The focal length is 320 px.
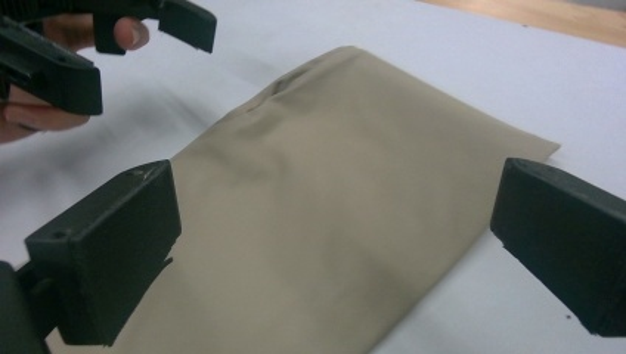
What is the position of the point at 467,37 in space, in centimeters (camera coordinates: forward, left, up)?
(28.5, -13.8, 12.4)

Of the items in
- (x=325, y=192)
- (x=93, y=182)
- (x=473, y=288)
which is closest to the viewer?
(x=473, y=288)

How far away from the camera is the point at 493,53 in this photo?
10.40 inches

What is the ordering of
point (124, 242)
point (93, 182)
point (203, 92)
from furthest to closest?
point (203, 92), point (93, 182), point (124, 242)

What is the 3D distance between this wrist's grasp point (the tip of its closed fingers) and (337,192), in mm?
83

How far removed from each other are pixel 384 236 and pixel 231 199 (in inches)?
3.85

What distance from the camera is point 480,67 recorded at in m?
0.26

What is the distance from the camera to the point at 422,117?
22.6 cm

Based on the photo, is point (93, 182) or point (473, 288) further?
point (93, 182)

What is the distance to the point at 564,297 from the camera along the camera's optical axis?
7.0 centimetres

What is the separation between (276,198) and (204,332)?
0.08 meters

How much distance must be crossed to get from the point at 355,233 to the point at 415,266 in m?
0.04

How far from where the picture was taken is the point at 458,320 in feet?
0.47

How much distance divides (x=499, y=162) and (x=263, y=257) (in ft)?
0.49

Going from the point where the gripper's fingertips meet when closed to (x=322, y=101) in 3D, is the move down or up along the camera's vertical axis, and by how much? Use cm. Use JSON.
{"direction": "up", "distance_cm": 6.7}

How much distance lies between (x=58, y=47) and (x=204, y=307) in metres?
0.13

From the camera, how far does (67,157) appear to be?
0.871 feet

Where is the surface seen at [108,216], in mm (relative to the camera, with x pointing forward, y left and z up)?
(61, 39, -7)

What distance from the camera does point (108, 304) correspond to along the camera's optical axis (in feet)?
0.19

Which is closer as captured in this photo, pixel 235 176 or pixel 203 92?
pixel 235 176

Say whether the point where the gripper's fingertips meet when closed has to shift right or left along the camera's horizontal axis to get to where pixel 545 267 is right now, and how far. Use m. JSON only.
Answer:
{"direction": "right", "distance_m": 0.046}

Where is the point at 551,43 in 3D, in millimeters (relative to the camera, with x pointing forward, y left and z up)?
(261, -196, 109)

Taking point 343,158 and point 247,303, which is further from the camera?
point 343,158

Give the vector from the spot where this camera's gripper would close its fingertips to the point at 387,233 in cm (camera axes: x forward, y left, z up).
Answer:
(6.2, -3.2, -2.4)

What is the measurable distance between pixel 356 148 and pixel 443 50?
138 mm

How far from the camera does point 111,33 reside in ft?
0.66

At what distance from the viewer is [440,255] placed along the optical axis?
0.534 feet
